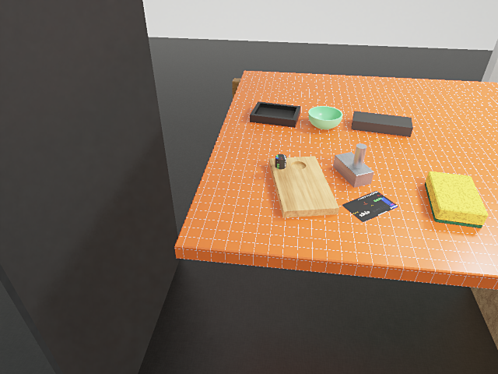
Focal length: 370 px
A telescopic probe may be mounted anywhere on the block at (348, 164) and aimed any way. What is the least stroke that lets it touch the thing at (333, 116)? 133 mm.
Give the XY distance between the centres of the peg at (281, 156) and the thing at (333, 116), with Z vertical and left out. 240 mm.
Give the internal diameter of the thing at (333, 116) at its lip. 75 mm.
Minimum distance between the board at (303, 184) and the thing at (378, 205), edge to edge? 14 mm.
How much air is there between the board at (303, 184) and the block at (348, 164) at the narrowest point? 34 mm.
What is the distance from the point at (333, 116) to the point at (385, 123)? 125 mm.
